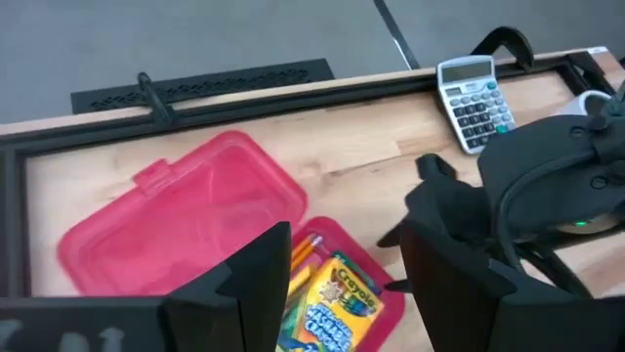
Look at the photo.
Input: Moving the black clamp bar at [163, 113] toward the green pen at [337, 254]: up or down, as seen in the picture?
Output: down
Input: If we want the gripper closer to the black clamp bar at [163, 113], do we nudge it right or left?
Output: left
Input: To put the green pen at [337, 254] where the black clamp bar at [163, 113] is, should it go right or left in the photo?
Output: left
